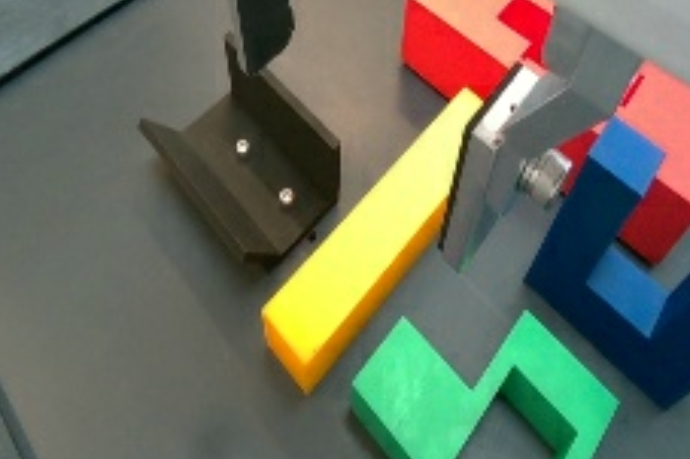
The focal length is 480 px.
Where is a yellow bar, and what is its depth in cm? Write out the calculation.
Pixel: (341, 287)
Opposite edges: (354, 213), (412, 262)
Span in the image = √((412 - 354)² + (262 - 213)²) = 76 px
Actual span ≈ 4.7 cm
Depth = focal length × actual span / span in the image = 480 × 4.7 / 76 = 29.7 cm
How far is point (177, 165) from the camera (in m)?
0.321
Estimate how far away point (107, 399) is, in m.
0.290
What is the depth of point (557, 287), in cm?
30.5
